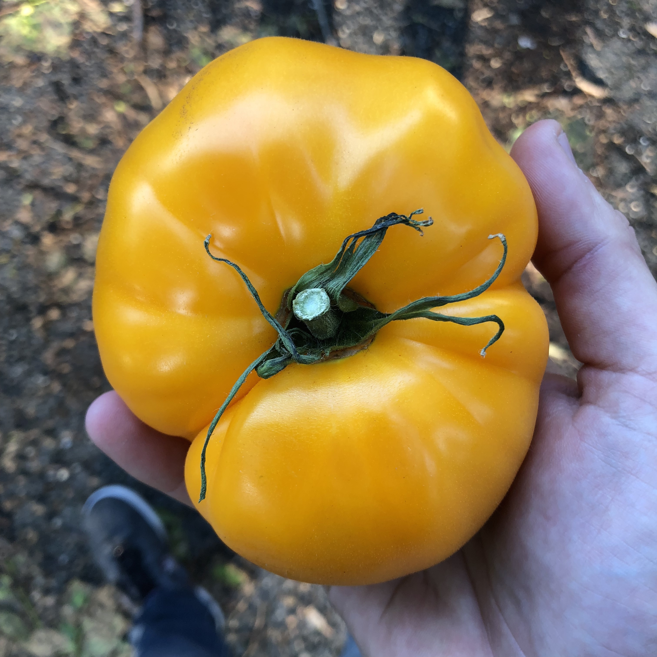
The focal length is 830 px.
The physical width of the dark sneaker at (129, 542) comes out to 0.11 meters.
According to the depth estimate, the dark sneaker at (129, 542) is 1.20 meters from the camera.
